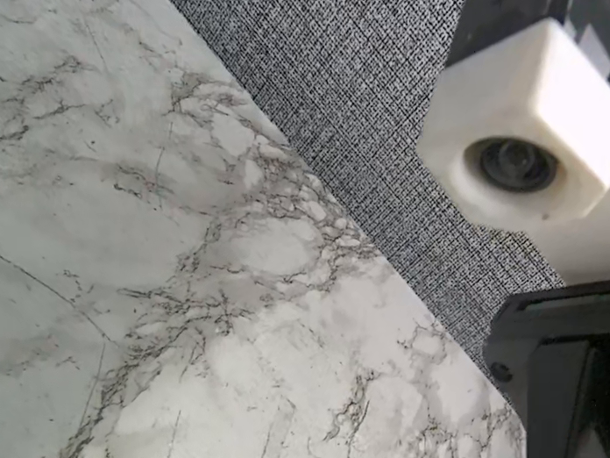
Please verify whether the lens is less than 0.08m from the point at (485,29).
No.
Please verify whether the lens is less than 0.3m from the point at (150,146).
No.
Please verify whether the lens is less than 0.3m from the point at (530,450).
Yes.
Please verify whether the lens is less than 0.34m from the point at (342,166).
No.
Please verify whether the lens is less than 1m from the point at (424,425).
Yes.
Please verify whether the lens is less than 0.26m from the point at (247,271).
No.
